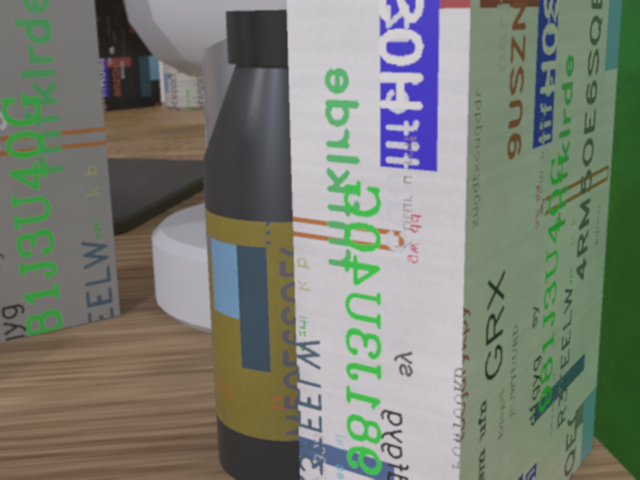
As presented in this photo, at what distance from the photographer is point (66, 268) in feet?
1.15

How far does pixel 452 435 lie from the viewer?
6.53 inches

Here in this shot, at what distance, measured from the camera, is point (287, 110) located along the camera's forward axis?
21.1 cm

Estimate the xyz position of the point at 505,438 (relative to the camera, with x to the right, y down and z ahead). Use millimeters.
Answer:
(40, 43, 186)

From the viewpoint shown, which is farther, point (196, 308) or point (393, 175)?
point (196, 308)

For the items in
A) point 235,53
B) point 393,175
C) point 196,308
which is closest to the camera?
point 393,175

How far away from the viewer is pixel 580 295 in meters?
0.22

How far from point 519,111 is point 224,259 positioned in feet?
0.29

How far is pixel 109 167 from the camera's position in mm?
674

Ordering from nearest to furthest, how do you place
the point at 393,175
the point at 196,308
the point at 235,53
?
the point at 393,175, the point at 235,53, the point at 196,308

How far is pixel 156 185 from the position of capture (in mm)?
599

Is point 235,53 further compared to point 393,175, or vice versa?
point 235,53

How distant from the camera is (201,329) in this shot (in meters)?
0.35

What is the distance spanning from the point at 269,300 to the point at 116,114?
1.06 meters

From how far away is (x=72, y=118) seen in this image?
1.113 feet

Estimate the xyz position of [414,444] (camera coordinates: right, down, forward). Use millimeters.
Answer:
(19, 40, 171)

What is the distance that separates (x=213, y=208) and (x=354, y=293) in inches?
2.52

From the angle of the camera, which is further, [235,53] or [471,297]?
[235,53]

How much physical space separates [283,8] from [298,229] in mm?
153

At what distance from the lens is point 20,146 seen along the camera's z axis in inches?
12.97

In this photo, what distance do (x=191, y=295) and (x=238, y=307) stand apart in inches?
4.91

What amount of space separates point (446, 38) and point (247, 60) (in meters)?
0.08

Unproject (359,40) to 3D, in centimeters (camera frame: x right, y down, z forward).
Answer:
(0.7, -3.6, 15.8)
